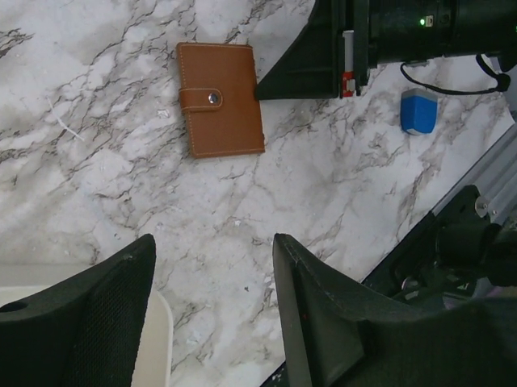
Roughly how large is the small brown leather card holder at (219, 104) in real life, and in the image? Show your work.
Physical size: about 10.3 cm
Opposite edges: (212, 44), (226, 156)
Apparent size = sqrt((226 - 212)^2 + (156 - 44)^2) = 113 px
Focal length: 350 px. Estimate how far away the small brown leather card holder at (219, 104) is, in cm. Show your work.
Distance from the camera = focal length * physical size / apparent size = 350 * 10.3 / 113 = 31.9 cm
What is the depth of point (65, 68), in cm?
28.0
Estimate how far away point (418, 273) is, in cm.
44.5
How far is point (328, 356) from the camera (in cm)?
7.3
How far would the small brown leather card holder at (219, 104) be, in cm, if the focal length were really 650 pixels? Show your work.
Distance from the camera = focal length * physical size / apparent size = 650 * 10.3 / 113 = 59.2 cm
